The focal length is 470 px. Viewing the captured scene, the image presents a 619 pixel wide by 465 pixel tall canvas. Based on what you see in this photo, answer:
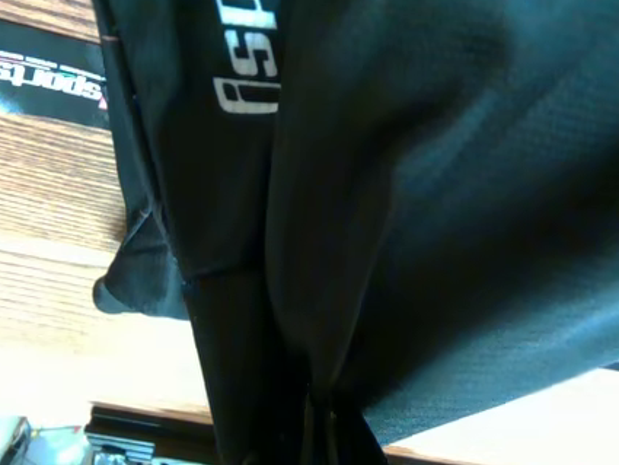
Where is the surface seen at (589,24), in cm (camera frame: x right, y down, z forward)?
(6.6, -4.9, 11.0)

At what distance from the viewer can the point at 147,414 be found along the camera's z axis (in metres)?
0.355

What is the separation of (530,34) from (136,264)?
5.32 inches

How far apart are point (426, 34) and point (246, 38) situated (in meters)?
0.043

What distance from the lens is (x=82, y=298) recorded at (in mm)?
233

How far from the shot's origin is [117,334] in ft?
0.845

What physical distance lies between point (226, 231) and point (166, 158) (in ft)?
0.080

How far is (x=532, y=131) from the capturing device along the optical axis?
12.6 centimetres

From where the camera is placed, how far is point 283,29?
0.369 ft

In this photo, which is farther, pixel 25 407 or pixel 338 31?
pixel 25 407

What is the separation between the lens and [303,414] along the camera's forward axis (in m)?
0.077

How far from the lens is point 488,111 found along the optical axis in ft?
0.400

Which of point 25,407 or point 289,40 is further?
point 25,407

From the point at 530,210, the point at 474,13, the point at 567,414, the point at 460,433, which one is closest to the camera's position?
the point at 474,13

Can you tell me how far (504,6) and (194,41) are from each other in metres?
0.073

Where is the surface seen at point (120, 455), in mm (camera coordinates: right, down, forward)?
(-147, 173, 365)

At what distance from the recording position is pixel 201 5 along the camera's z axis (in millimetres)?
111

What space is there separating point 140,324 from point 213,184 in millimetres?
148

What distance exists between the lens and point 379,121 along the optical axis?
0.122m

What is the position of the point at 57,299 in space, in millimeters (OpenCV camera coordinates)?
(-125, 33, 237)

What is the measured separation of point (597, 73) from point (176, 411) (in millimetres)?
329

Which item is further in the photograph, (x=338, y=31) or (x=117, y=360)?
(x=117, y=360)

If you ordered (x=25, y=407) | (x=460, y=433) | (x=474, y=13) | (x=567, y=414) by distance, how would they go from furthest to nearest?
(x=25, y=407) → (x=460, y=433) → (x=567, y=414) → (x=474, y=13)
